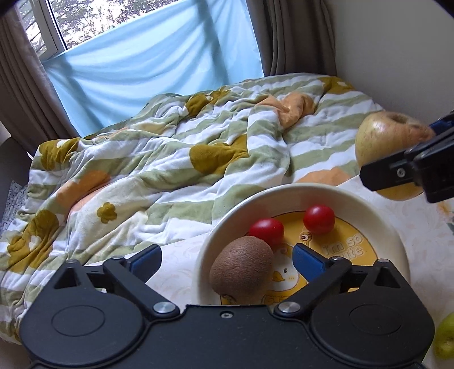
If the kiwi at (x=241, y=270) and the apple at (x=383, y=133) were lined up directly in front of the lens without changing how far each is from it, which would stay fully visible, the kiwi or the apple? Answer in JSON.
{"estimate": "the apple"}
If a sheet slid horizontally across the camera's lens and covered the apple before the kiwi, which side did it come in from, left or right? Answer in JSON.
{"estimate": "right"}
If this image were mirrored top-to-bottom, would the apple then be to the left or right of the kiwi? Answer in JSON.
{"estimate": "right"}
